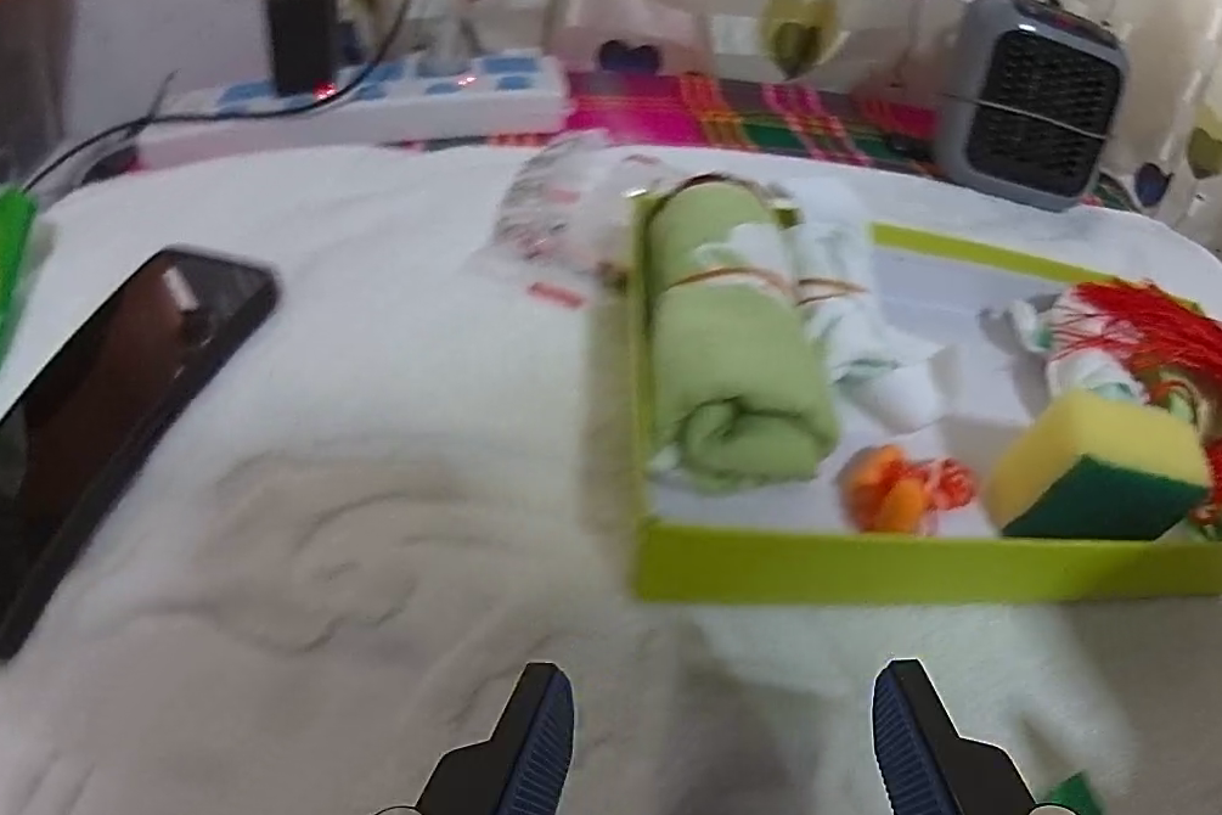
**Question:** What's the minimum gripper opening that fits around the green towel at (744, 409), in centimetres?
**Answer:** 4.2cm

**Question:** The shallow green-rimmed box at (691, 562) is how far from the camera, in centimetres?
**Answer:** 17.6cm

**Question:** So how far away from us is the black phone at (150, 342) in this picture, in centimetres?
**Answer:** 19.5cm

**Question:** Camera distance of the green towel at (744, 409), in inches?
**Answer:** 7.7in

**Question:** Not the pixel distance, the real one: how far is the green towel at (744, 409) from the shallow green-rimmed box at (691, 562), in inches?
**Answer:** 1.7in

